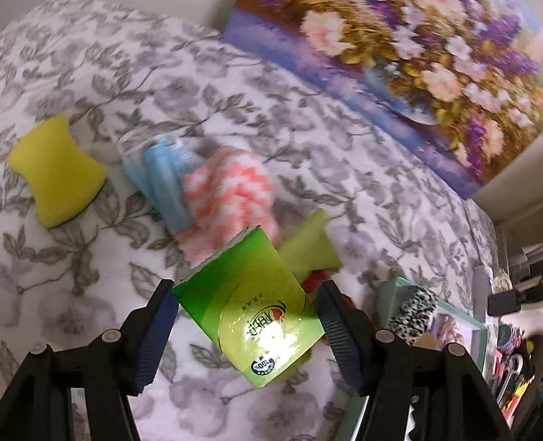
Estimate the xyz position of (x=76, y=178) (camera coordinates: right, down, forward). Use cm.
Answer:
(-16.6, -3.6, 17.9)

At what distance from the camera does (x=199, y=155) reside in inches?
10.15

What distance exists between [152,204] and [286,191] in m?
0.14

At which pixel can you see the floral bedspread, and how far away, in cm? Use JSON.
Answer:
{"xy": [31, 291], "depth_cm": 15.3}

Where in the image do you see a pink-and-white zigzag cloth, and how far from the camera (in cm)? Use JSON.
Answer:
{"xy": [229, 192], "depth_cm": 20.0}

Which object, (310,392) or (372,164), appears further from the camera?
(372,164)

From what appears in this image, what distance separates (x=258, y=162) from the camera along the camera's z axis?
22.6 cm

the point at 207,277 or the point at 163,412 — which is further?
the point at 163,412

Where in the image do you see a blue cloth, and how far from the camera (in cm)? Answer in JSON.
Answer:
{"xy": [160, 179], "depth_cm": 20.9}

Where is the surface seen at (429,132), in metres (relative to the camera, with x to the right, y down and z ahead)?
(0.292, -0.156, 0.401)

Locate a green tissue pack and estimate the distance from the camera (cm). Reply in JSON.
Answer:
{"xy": [253, 308], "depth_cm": 10.6}

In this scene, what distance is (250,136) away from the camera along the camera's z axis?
295 millimetres

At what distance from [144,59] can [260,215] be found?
0.971 ft

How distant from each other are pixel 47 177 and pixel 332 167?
312 millimetres

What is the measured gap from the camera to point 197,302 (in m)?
0.10

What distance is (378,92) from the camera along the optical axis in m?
0.38

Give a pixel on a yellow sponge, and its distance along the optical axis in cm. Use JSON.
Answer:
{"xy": [57, 170], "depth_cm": 17.0}

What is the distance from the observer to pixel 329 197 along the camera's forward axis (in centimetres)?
31.6

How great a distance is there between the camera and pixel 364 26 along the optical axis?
0.30 meters

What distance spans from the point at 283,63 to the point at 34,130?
374 millimetres

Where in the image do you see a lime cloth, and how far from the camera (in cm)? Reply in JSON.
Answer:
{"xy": [308, 243], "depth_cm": 21.7}

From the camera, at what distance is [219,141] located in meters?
0.27

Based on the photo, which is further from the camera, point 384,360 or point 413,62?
point 413,62
